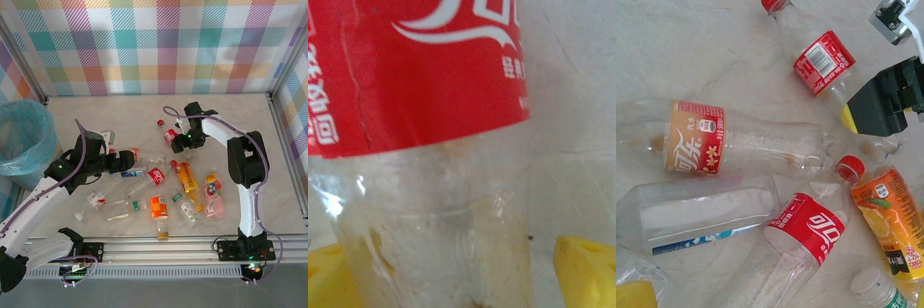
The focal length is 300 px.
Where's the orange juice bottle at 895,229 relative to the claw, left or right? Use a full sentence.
In this image, the orange juice bottle at 895,229 sits on the gripper's right.
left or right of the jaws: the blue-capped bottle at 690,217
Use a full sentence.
The blue-capped bottle at 690,217 is positioned to the gripper's left.
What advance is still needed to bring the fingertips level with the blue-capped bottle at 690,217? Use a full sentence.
For the fingertips to be even with the blue-capped bottle at 690,217, the arm must advance 0.130 metres.
